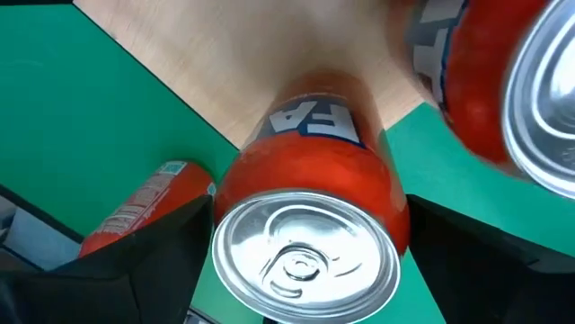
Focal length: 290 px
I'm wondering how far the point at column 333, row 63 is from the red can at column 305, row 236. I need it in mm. About 122 mm
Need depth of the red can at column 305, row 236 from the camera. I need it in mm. About 87 mm
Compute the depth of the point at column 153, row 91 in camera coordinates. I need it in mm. About 249 mm
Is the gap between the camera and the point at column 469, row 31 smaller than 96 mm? Yes
